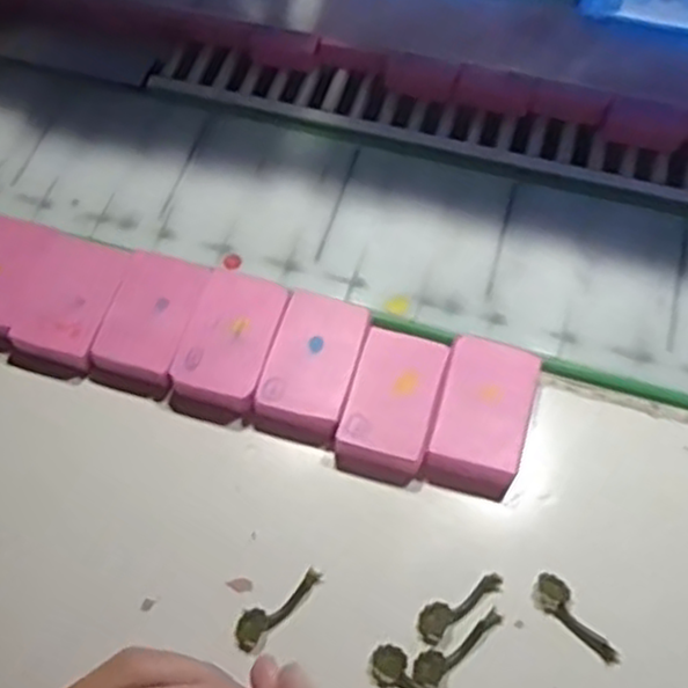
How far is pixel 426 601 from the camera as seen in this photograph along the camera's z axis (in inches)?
15.26

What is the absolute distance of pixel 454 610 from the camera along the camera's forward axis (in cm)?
38.6

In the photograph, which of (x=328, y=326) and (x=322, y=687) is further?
(x=328, y=326)

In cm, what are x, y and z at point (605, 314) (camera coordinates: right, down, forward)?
(13.7, -1.5, 46.3)

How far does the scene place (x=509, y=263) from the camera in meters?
0.477

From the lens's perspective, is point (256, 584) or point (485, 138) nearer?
point (256, 584)

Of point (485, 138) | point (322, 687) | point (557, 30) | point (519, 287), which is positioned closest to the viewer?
point (322, 687)

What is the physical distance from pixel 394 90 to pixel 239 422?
248 millimetres

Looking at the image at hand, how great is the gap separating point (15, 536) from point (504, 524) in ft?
0.790

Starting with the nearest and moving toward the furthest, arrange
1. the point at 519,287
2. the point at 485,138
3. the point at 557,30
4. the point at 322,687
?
1. the point at 322,687
2. the point at 557,30
3. the point at 519,287
4. the point at 485,138

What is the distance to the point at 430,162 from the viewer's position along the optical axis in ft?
1.689

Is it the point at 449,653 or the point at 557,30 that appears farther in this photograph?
the point at 557,30

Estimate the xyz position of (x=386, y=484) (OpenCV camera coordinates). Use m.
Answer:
(0.020, 0.070, 0.417)

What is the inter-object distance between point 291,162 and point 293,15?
0.098 meters

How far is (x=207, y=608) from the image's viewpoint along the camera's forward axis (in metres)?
0.383

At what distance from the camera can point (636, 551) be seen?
1.348 ft

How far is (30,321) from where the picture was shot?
1.420 ft

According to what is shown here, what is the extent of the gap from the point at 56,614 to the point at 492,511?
0.705 feet

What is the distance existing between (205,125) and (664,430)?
0.318m

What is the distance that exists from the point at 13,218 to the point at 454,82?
0.280 metres

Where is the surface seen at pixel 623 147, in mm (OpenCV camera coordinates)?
(165, -116, 527)

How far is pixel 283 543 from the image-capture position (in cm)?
39.9

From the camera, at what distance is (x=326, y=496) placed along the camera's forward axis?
41.2 centimetres
